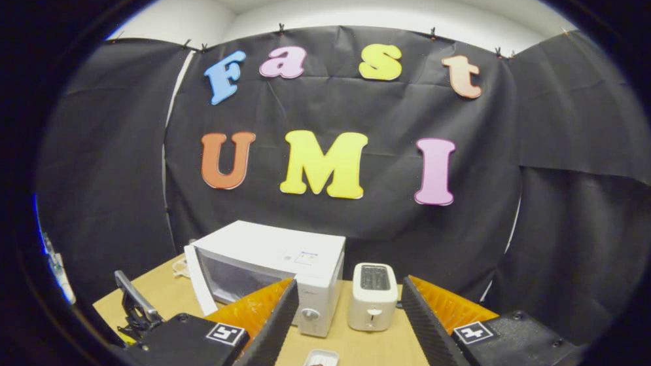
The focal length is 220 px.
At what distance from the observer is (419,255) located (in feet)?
2.624

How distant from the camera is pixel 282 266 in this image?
1.435ft

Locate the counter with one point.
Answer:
[379,365]

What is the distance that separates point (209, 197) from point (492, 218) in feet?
4.521

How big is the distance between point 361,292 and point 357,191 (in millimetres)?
499

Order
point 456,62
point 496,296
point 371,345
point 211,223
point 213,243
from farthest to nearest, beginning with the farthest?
point 211,223 > point 456,62 > point 496,296 > point 213,243 > point 371,345

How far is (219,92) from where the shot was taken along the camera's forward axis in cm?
94.1

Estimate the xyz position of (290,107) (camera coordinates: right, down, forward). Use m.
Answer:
(-0.164, -0.400, 0.904)

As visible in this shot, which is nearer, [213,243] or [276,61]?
[213,243]

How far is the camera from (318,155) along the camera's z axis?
904mm

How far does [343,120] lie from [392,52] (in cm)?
49.3

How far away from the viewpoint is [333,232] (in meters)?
0.895

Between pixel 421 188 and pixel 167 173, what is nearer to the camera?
pixel 421 188

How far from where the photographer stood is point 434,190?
779mm

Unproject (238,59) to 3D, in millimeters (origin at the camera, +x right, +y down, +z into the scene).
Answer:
(-501, -794, 908)

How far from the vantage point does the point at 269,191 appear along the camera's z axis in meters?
0.917

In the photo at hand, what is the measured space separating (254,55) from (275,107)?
1.406 feet

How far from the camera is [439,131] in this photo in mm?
772
